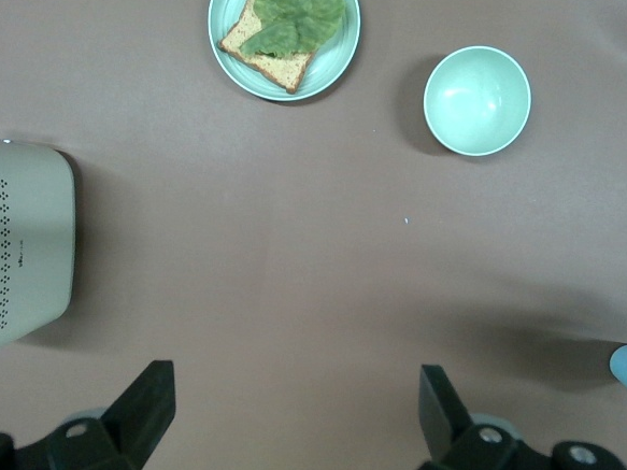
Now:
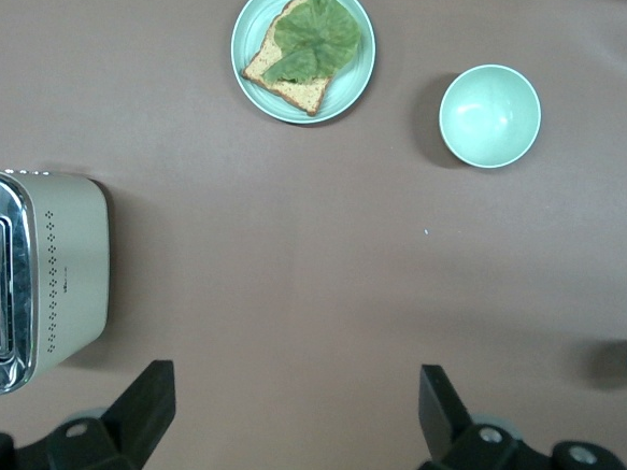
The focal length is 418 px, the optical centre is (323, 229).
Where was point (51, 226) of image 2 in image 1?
[4, 196]
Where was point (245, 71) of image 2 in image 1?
[222, 42]
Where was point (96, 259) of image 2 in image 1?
[58, 234]
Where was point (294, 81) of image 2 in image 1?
[272, 55]
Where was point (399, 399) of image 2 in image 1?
[371, 392]
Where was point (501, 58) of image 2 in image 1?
[493, 40]
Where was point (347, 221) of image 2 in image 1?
[325, 205]
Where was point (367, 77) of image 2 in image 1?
[350, 55]
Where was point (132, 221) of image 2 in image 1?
[101, 196]
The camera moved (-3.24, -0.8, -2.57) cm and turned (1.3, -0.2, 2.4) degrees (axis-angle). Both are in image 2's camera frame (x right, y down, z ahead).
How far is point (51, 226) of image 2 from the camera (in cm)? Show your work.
Match in image 1: (4, 196)
Lens distortion: small
Without the rotation = (4, 196) rotated by (-1.3, 0.2, -2.4) degrees = (6, 219)
Shift in x = 6 - 51 = -45 px
Pixels from centre = 6 - 323 = -317 px
Depth = (focal length · move right - pixels from centre · move ahead) / shift = (418 · (-3.24) - (-317) · (-2.57)) / (-45) = (-1354.32 - 814.69) / (-45) = -2169.01 / (-45) = 48.2 cm
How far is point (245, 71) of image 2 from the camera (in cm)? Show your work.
Match in image 1: (222, 42)
Lens distortion: small
Without the rotation = (222, 42) rotated by (-1.3, 0.2, -2.4) degrees = (217, 58)
Shift in x = 217 - 245 = -28 px
Pixels from centre = 217 - 323 = -106 px
Depth = (focal length · move right - pixels from centre · move ahead) / shift = (418 · (-3.24) - (-106) · (-2.57)) / (-28) = (-1354.32 - 272.42) / (-28) = -1626.74 / (-28) = 58.1 cm
